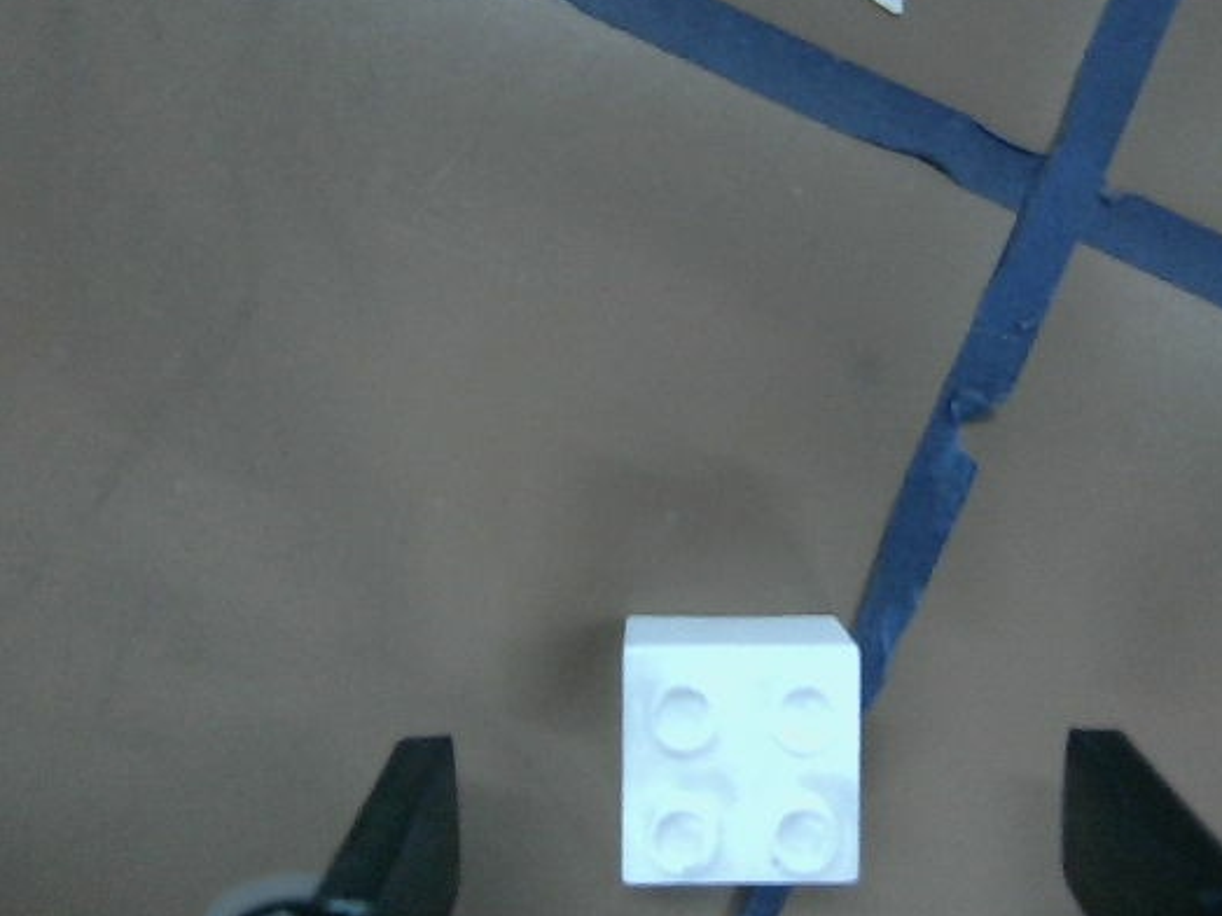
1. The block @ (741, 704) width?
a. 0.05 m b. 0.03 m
b. 0.03 m
